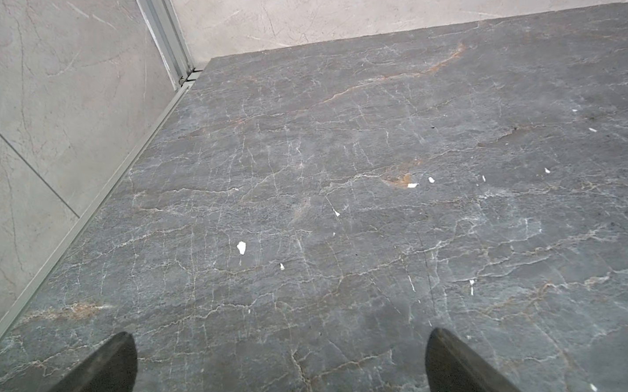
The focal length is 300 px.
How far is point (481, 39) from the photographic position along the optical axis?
36.2 centimetres

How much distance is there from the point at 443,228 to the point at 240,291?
0.445ft

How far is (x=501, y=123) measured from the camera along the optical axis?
0.853ft

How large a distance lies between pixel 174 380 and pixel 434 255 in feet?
0.534

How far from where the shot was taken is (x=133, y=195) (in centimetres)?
26.2

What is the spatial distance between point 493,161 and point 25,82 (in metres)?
0.428

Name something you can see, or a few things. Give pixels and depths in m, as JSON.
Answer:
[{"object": "bare dark stone tabletop", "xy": [317, 207], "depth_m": 0.224}]

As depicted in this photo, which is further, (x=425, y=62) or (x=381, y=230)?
(x=425, y=62)

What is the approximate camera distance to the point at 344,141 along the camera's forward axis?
0.889ft

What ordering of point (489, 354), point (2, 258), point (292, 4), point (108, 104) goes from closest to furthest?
1. point (489, 354)
2. point (2, 258)
3. point (108, 104)
4. point (292, 4)

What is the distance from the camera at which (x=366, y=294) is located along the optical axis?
17.7cm

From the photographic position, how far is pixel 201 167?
0.275m

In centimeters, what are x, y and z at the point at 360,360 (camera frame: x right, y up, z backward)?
(2.2, -7.7, -15.5)

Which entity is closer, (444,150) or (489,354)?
(489,354)

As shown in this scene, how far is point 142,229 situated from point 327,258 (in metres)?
0.155

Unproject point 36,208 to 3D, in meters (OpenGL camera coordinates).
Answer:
(-0.285, -0.012, -0.274)

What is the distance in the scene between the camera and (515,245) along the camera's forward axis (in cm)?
18.8

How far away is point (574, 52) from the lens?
1.034ft
